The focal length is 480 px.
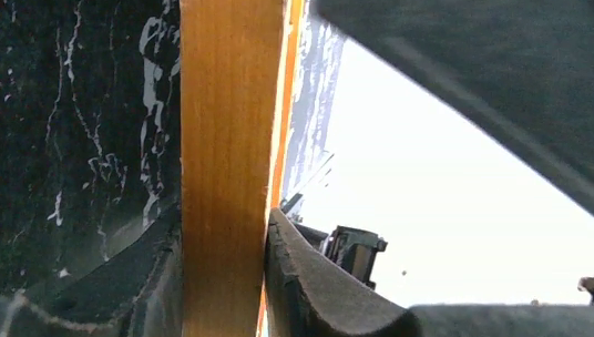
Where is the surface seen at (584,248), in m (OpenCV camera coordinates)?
(0.430, 0.121, 0.784)

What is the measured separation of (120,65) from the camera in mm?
216

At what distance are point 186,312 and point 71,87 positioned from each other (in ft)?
0.384

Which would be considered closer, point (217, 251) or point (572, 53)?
point (572, 53)

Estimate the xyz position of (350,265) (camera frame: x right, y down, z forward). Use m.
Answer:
(0.058, 0.108, 0.553)

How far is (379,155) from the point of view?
0.834 metres

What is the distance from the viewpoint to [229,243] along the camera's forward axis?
0.377ft

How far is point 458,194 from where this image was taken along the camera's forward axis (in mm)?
816

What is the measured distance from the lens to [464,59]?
73mm

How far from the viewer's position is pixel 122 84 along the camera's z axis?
223 millimetres

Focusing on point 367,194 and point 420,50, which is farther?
point 367,194

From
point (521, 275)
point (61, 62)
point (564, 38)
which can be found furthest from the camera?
point (521, 275)

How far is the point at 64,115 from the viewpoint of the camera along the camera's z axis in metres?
0.189

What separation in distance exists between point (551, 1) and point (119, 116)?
0.658 feet

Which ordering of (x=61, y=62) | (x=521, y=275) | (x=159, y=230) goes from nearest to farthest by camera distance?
1. (x=159, y=230)
2. (x=61, y=62)
3. (x=521, y=275)

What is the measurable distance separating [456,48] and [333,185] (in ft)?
2.653

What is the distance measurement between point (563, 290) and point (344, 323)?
34.21 inches

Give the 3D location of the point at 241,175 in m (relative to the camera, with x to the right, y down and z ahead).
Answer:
(-0.013, 0.002, 0.108)

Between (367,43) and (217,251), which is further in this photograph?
(217,251)

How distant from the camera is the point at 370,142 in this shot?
0.832 meters

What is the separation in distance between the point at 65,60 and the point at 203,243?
4.52 inches

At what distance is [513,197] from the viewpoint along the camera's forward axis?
0.794m

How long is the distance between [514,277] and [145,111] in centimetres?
75.0
